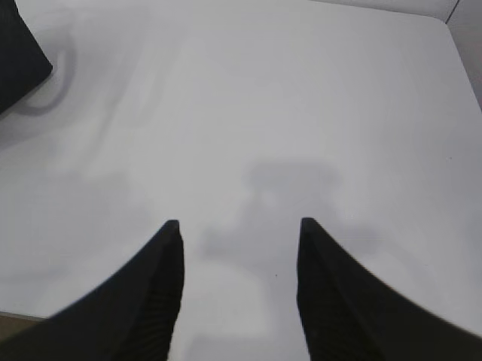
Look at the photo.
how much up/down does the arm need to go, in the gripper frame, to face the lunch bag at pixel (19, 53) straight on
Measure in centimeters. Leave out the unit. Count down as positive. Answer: -1.3
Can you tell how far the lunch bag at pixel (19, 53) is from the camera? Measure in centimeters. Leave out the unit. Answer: 44.4
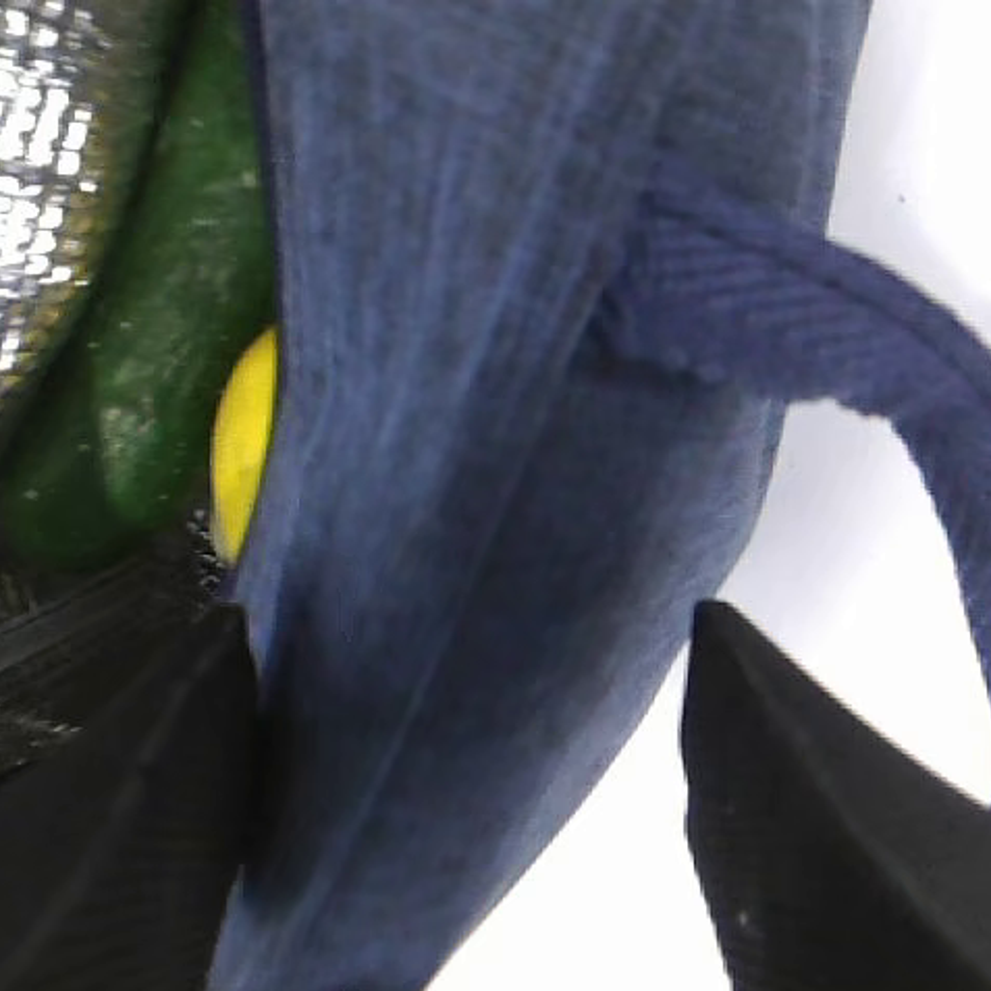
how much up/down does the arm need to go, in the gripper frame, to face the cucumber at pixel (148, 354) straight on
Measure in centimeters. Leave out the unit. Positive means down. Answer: -1.6
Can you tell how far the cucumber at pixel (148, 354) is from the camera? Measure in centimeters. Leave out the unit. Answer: 17.9
